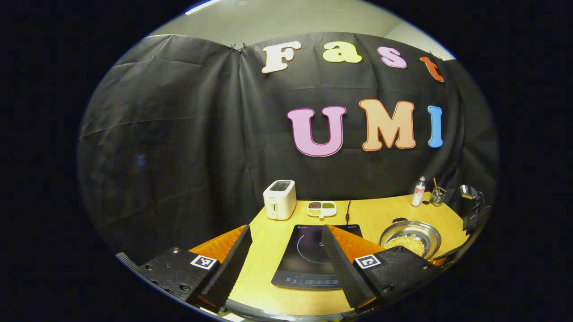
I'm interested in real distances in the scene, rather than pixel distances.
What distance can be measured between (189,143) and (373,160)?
926mm

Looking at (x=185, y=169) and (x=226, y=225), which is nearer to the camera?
(x=185, y=169)

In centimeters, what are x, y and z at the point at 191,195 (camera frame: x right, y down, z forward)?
(-43.3, 16.3, 53.7)

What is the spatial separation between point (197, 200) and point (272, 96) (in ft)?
2.465

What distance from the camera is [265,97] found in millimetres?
766

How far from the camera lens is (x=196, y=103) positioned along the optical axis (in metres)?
0.547

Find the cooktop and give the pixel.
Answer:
(313, 259)

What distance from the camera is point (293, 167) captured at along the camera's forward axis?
0.816m

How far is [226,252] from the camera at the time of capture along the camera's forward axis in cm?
8.2

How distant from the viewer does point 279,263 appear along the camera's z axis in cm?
35.9

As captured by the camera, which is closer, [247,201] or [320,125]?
[320,125]

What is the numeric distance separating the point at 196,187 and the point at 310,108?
72.6 cm

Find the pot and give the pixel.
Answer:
(409, 231)

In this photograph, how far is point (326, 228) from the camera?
13.7cm

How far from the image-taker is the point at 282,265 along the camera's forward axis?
31.8 centimetres

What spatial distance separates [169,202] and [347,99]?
101.0cm

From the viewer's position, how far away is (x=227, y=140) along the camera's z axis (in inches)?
29.65

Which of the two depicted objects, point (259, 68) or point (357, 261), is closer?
point (357, 261)

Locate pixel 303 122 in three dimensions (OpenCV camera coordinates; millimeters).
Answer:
(94, -249, 731)
